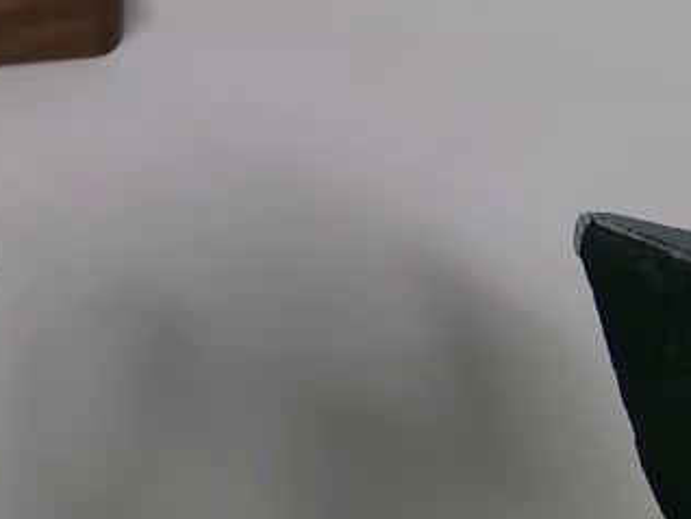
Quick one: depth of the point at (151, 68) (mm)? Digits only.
204
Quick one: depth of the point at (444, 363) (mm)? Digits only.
160
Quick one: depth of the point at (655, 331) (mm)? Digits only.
93
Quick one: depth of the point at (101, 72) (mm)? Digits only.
201
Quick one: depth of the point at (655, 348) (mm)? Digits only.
93
